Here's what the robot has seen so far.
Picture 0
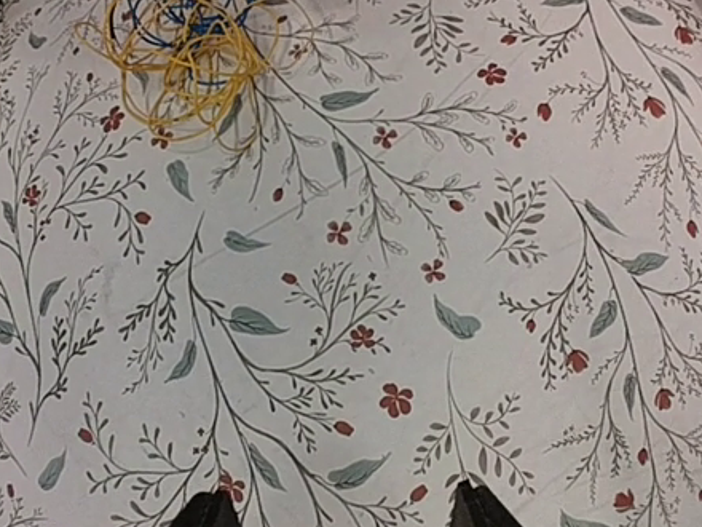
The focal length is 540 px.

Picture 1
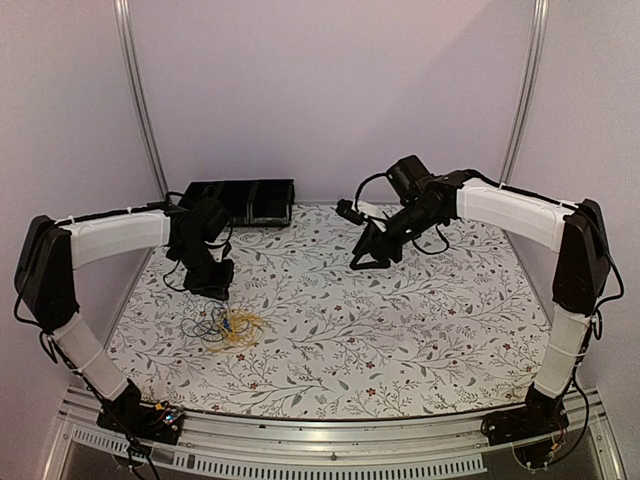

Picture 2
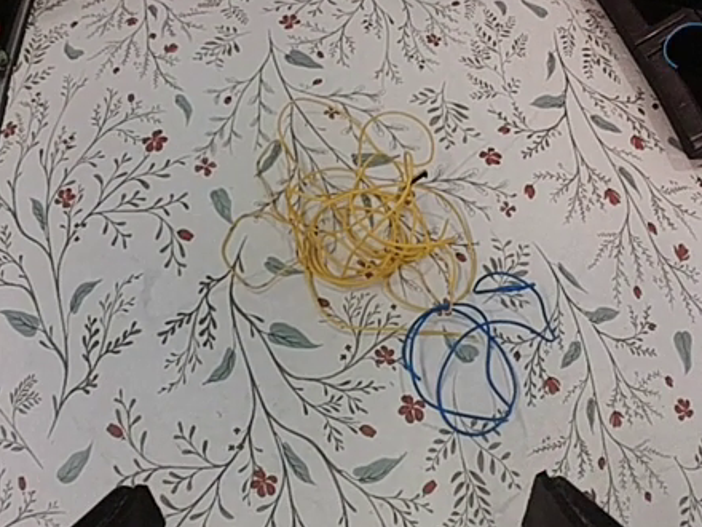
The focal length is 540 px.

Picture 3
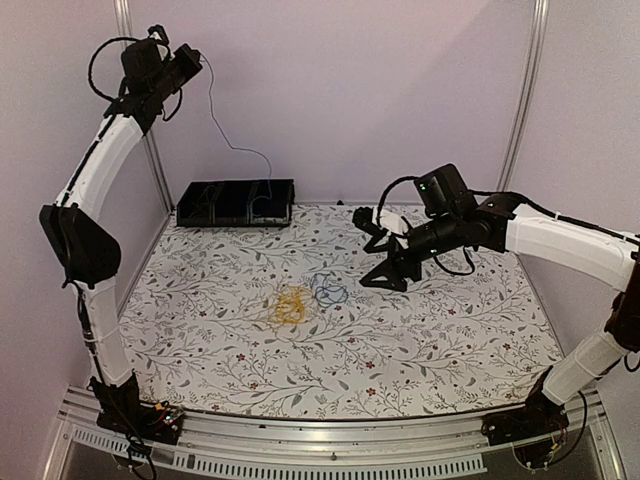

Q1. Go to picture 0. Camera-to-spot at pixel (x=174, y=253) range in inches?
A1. 12 in

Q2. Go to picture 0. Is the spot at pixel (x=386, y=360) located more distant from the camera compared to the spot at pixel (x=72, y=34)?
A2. no

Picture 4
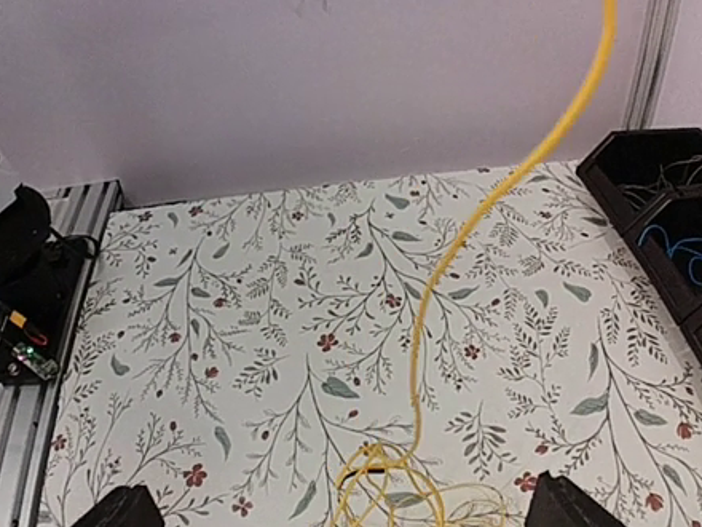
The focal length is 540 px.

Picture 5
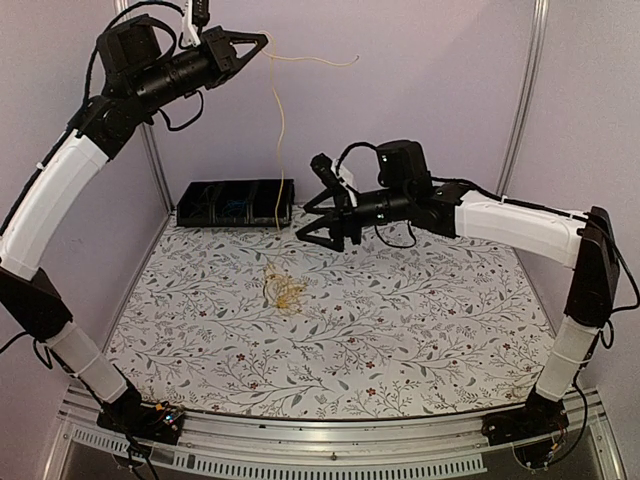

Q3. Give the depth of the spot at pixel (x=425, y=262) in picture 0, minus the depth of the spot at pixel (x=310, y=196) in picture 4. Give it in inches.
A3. -14 in

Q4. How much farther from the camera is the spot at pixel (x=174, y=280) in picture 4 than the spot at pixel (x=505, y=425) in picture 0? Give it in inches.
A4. 11 in

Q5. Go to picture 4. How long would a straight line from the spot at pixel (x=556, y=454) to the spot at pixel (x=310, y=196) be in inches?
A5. 15 in

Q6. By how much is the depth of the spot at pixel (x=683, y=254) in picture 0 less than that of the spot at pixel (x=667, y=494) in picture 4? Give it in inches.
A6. 3 in

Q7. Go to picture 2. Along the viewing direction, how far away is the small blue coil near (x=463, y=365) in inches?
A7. 13 in

